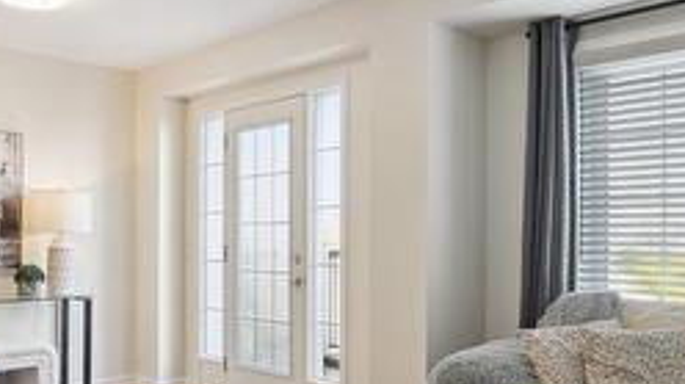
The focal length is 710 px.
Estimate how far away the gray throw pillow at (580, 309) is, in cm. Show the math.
Edges: (544, 311), (621, 306)
Actual size ≈ 33.3 cm
Size in pixels = √((621 - 544)² + (311 - 306)²) = 77 px
Depth = focal length × actual size / size in pixels = 710 × 33.3 / 77 = 307.1 cm
